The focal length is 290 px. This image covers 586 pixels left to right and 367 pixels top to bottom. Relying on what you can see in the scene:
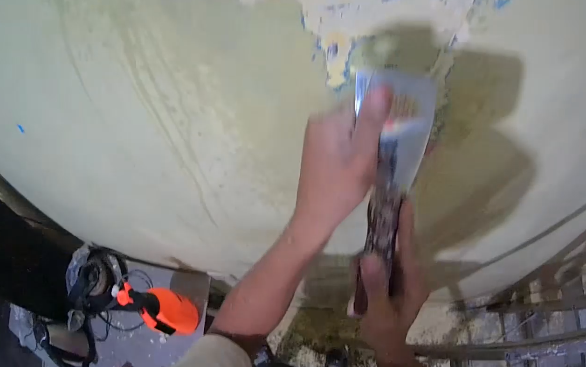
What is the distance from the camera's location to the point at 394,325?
0.698 feet

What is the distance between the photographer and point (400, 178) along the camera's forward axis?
207 millimetres

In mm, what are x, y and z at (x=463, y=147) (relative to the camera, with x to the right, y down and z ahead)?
(173, -34, 252)

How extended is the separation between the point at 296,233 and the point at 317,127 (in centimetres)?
8.2

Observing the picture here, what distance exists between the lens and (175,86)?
231 mm

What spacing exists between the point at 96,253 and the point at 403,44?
3.997ft

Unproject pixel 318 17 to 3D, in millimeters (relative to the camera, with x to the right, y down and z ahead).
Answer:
(15, -107, 163)

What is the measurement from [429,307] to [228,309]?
1.348 metres

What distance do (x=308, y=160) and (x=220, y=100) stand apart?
99 mm

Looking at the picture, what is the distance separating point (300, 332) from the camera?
1303mm

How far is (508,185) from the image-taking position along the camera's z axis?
0.305 metres

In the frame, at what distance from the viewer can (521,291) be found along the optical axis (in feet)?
3.494

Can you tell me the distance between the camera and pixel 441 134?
240 millimetres

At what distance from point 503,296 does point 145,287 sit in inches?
63.86

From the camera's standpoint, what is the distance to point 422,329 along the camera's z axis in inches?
48.54

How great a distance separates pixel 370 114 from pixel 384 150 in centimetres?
3.1

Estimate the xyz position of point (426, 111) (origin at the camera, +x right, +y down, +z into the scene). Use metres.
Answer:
(0.101, -0.053, 0.195)

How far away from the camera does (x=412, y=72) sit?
0.187m
